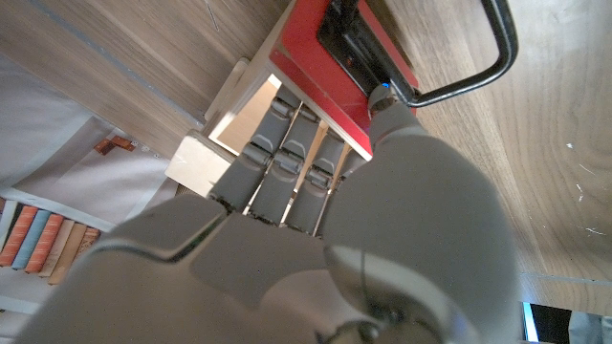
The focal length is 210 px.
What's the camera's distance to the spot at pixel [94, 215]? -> About 46.3 cm from the camera.
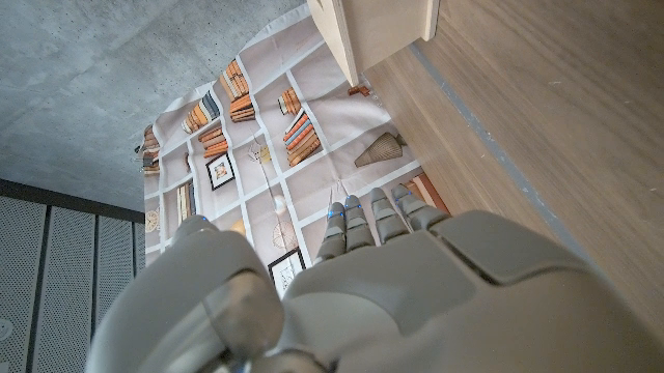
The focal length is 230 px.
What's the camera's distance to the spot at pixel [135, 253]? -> About 143.2 cm from the camera.
